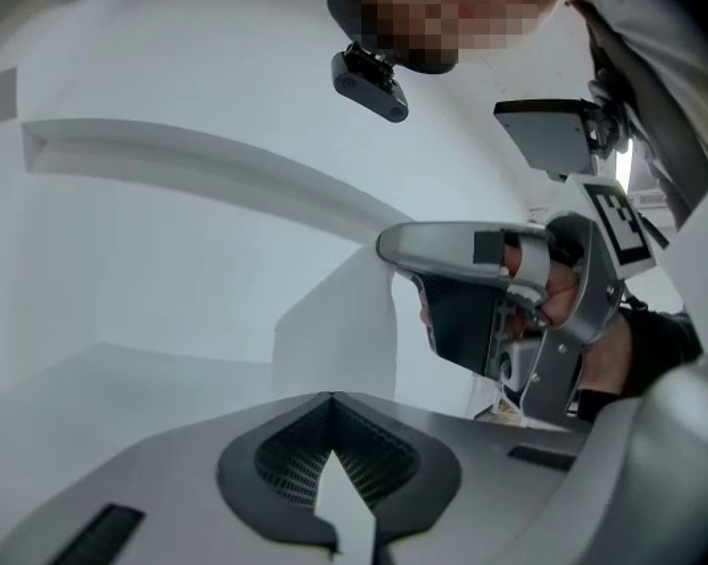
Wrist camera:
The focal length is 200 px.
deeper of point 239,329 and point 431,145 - Point 431,145
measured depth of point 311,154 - 0.669 m
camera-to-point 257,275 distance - 0.698 m
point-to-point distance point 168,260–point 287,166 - 0.543 m
